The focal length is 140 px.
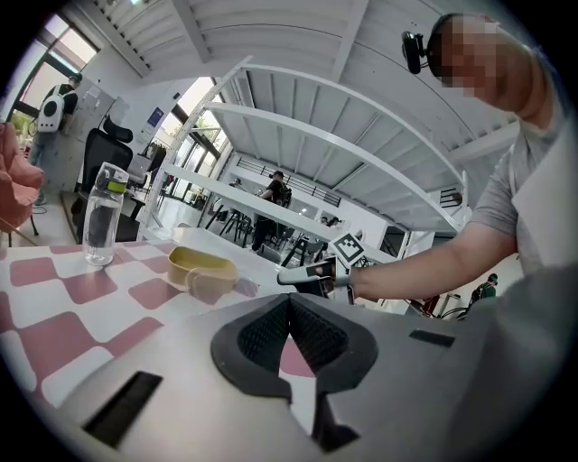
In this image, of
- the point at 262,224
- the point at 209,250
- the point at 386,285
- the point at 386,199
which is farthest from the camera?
the point at 262,224

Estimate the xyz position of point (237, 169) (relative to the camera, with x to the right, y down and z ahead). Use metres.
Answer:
(-2.352, -2.860, 5.861)

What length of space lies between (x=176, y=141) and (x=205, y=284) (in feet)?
2.509

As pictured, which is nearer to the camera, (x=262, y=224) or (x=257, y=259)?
(x=257, y=259)

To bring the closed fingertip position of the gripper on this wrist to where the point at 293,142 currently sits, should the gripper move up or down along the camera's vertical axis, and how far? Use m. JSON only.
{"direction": "up", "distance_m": 0.573}

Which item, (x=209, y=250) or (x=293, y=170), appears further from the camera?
(x=293, y=170)

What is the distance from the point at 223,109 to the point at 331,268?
2.860 ft

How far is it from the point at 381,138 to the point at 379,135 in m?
0.031

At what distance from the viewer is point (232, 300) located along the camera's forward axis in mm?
271

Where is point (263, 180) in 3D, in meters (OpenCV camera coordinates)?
(-1.115, -2.198, 5.816)

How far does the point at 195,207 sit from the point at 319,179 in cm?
533.1

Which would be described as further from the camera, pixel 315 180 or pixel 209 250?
pixel 315 180

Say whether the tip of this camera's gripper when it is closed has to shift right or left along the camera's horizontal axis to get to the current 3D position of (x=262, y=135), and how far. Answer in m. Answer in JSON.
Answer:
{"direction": "left", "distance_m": 0.172}

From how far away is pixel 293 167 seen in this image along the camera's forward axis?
1067 millimetres

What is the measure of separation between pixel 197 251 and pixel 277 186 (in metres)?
2.032

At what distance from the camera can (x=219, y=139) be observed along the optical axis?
496.7 centimetres

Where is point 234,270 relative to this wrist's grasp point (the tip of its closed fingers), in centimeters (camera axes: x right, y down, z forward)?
(-15.2, 5.4, 23.4)

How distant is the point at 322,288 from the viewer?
10.41 inches

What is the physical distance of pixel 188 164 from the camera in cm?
401.4

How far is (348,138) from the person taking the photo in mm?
974

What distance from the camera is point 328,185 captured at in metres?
1.124

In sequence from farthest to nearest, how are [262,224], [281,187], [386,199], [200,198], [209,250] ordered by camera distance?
1. [200,198]
2. [262,224]
3. [281,187]
4. [386,199]
5. [209,250]

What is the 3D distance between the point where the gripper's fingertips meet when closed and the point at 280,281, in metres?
0.175

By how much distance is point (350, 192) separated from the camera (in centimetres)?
105.5

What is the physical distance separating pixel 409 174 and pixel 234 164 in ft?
21.465

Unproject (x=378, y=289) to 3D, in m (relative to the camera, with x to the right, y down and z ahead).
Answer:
(0.203, 0.133, 0.260)

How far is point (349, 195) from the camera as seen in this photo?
112.0 centimetres
